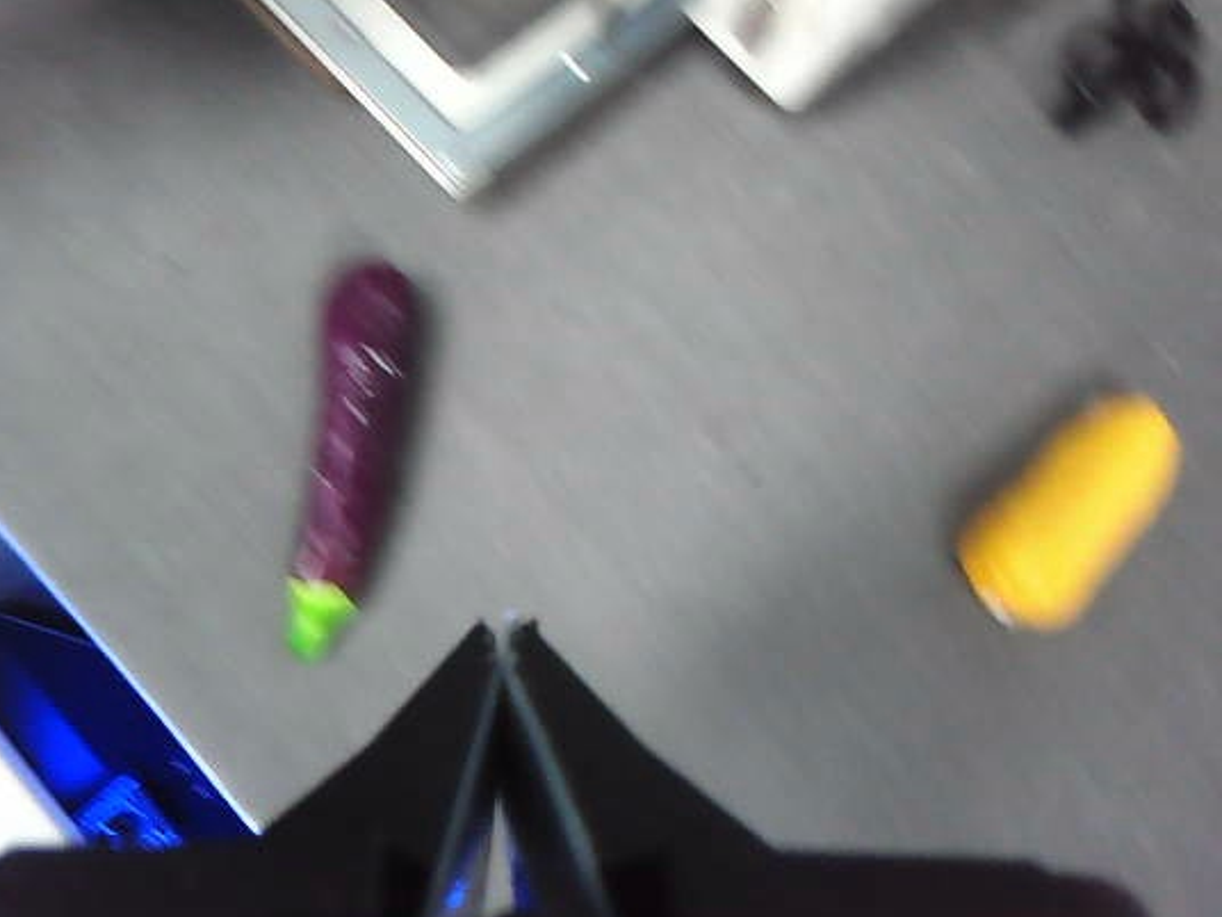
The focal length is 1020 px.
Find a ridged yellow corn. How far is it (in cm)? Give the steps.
Position in the image: (1043, 548)
Opposite edges: (987, 607), (1168, 421)
Apparent size = sqrt((1168 - 987)^2 + (607 - 421)^2) = 260 px
Real size: about 12.2 cm
Depth = focal length * real size / apparent size = 1020 * 12.2 / 260 = 47.9 cm
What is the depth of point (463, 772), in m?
0.091
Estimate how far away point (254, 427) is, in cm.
43.6
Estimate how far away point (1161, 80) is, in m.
0.544
